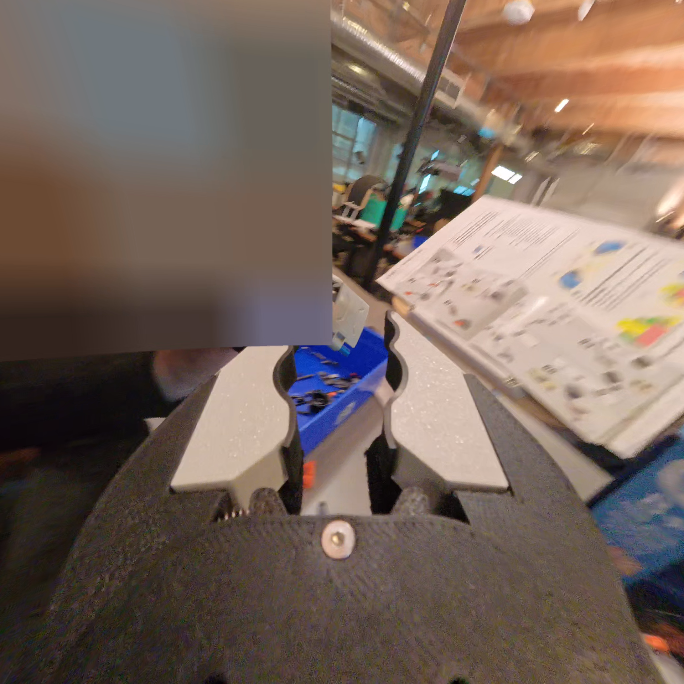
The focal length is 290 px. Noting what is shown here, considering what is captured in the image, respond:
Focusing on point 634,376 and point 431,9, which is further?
point 431,9

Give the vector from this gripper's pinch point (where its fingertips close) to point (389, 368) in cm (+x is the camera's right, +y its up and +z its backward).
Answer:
(1.7, -2.5, 4.3)

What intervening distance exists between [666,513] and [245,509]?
0.389 m

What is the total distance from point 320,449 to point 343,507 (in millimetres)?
85

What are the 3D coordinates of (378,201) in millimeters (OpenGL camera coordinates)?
(403, 1533, -3138)

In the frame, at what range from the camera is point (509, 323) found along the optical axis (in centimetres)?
39.8

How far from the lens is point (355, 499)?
35.9cm

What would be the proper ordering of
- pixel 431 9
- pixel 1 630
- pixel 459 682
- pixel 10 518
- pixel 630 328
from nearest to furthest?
pixel 459 682 → pixel 1 630 → pixel 10 518 → pixel 630 328 → pixel 431 9

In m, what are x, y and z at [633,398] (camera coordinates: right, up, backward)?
(0.307, -0.059, -0.302)

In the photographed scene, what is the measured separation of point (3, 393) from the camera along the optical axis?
10.65 inches

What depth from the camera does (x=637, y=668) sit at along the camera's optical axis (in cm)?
4.0

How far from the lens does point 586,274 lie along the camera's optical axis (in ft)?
1.321

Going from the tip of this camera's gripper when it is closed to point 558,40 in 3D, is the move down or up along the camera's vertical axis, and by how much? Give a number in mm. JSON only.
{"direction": "up", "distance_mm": 3914}

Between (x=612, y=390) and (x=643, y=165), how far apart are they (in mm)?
7507

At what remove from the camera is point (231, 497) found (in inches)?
2.44

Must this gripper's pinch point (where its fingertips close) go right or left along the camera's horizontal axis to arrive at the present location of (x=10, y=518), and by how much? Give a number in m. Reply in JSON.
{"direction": "left", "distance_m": 0.331}

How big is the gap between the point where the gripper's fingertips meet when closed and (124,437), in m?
0.344

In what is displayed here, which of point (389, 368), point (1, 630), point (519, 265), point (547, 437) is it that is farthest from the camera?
point (547, 437)

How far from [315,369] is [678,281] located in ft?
1.711

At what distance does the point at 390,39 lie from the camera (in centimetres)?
434.1

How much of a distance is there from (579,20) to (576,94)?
1.350 metres

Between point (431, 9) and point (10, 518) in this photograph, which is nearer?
point (10, 518)

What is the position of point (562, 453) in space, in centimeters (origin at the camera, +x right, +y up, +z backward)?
(41.3, -20.8, -53.7)

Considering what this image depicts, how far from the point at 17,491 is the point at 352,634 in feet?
1.852

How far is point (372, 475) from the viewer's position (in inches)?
15.32

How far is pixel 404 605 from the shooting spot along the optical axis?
42 mm

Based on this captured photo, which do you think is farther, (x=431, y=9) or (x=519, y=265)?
(x=431, y=9)
